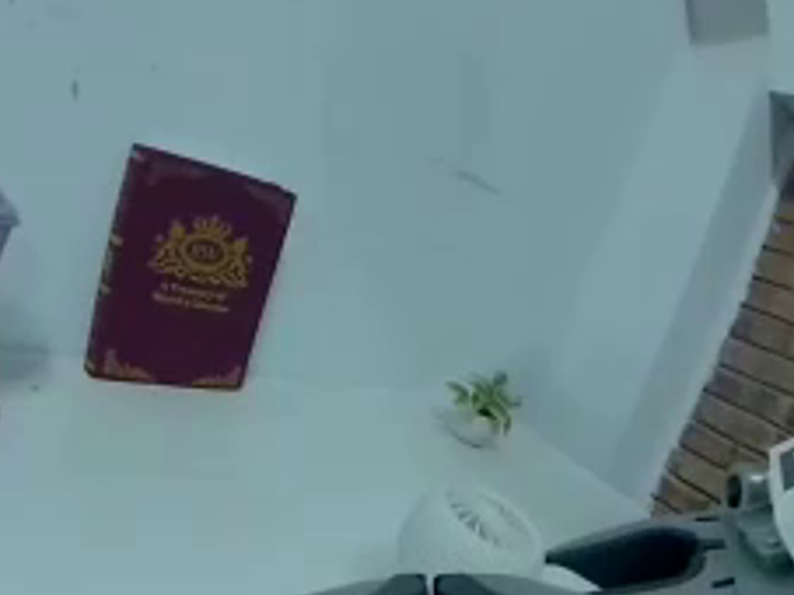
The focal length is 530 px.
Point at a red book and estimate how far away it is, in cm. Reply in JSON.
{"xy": [194, 243], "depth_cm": 47.0}
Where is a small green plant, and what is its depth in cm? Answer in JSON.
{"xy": [480, 397], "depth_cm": 61.9}
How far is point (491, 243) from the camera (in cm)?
72.8
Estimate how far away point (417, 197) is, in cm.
63.6
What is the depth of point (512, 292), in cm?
78.5
